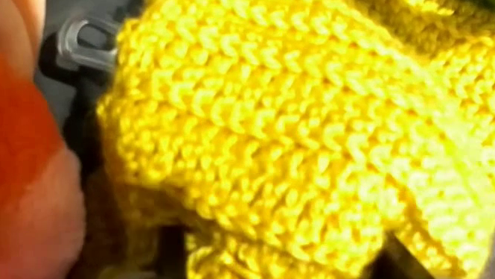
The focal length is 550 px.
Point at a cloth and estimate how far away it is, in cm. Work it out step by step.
Pixel: (321, 101)
Endpoints: (117, 64), (494, 230)
Size in pixels = √((494 − 117)² + (230 − 64)²) = 412 px
True size ≈ 11.9 cm
Depth = focal length × true size / size in pixels = 550 × 11.9 / 412 = 15.9 cm
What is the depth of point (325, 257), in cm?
13.9
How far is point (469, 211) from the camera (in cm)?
15.0
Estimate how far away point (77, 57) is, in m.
0.203
